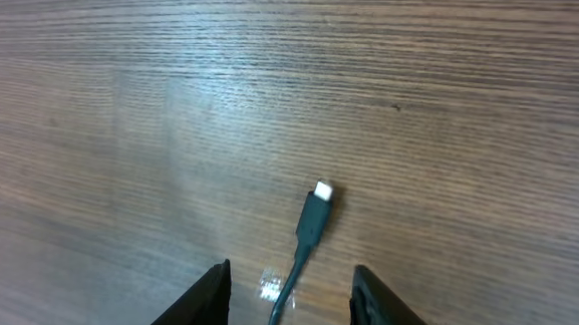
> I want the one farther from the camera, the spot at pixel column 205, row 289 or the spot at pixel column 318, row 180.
spot at pixel column 318, row 180
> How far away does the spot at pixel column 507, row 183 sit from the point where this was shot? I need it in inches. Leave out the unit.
5.0
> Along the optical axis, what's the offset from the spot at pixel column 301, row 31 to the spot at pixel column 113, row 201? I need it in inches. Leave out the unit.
1.9
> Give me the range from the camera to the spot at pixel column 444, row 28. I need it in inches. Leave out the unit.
5.0
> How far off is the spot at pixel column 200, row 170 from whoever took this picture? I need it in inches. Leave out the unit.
6.7
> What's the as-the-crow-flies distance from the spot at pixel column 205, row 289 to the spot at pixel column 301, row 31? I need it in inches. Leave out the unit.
4.5
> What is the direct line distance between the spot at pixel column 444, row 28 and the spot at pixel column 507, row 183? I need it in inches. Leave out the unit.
2.6
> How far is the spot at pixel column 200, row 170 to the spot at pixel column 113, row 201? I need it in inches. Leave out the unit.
2.5
